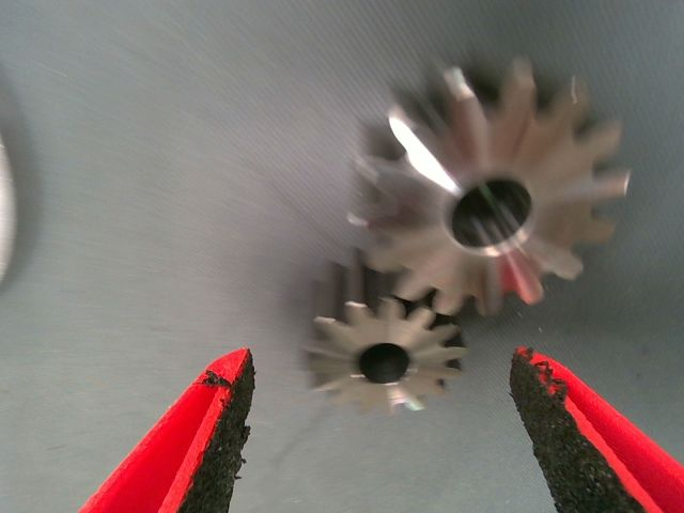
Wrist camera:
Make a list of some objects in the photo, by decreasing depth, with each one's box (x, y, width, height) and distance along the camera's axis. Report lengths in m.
1. metal gear: [307, 255, 160, 158], 0.100 m
2. metal gear: [349, 60, 280, 254], 0.073 m

